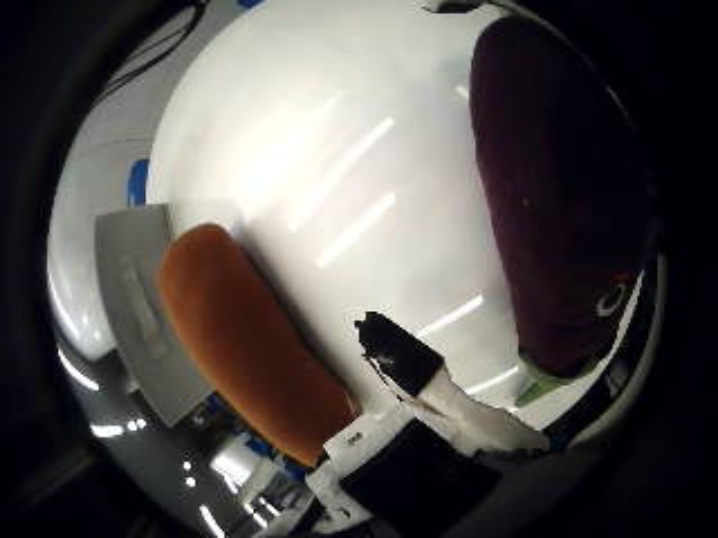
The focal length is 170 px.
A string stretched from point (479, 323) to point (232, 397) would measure 14.9 cm.
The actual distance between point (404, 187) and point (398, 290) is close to 5.5 cm.
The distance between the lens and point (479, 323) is 8.0 cm.
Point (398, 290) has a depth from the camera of 9.2 cm.
